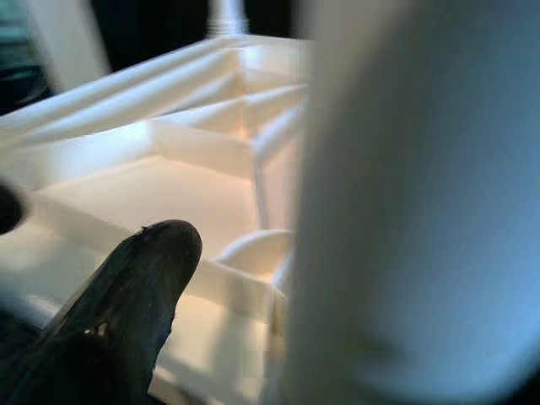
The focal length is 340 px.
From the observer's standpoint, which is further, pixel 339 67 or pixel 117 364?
pixel 339 67

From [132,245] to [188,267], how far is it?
0.75 inches

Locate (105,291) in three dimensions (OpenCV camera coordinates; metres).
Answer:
(-0.031, 0.018, 0.064)

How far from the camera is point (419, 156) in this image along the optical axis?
0.237 ft

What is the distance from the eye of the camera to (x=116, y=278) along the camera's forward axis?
6.7cm

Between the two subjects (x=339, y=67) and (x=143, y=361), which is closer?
(x=143, y=361)

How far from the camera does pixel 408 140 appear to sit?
0.074 meters

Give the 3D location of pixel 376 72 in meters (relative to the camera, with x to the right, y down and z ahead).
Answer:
(0.026, -0.030, 0.083)

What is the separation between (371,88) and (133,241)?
0.067 m

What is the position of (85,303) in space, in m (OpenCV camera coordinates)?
(-0.034, 0.019, 0.063)

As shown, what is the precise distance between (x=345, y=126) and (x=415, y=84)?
20 mm

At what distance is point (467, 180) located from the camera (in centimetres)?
6.7

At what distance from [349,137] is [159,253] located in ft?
0.177

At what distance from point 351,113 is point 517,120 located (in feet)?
0.117

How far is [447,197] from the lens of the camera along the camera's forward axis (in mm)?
70

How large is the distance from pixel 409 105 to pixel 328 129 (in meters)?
0.024

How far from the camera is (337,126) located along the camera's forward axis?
0.297ft

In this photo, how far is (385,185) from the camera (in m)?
0.078

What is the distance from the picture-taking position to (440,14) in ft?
0.224

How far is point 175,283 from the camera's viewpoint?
0.082 m

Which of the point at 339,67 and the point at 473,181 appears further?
the point at 339,67
